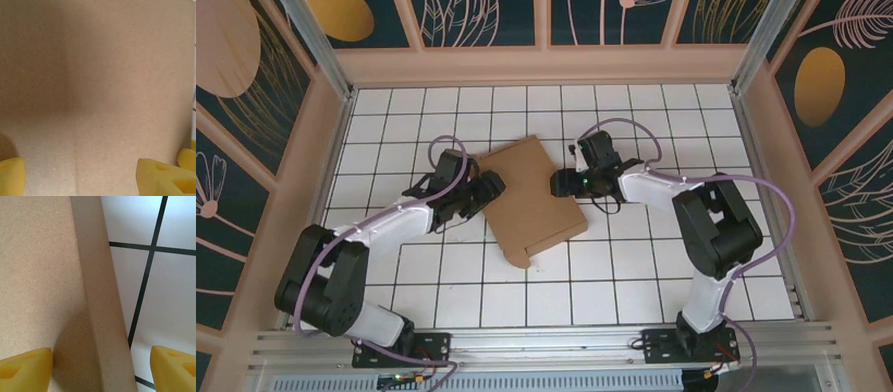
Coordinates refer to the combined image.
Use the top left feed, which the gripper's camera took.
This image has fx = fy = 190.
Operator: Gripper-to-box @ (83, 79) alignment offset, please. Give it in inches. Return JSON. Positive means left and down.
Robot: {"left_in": -0.1, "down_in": -1.1}
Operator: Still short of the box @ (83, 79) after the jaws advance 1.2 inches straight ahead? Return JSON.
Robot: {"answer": true}
